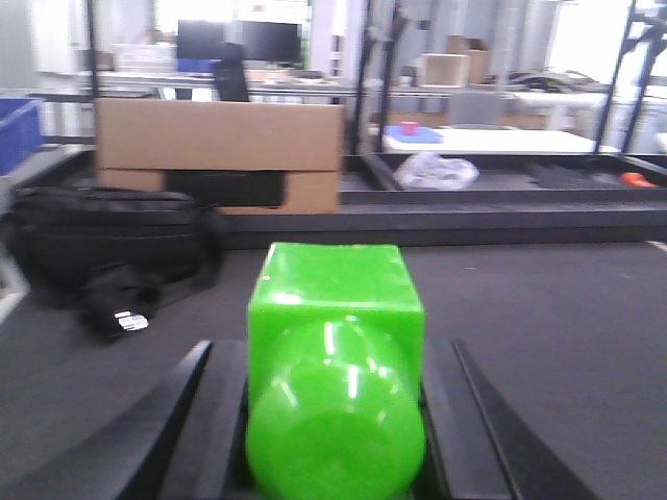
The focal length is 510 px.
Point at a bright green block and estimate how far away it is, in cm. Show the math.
Pixel: (337, 311)
Endpoints: (249, 371), (420, 371)
Size in the image = 420 - 249 = 171 px
True size ≈ 3.1 cm
Depth = focal length × true size / size in the image = 510 × 3.1 / 171 = 9.2 cm
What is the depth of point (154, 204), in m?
0.85
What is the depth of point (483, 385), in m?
0.10
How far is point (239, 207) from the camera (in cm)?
100.2
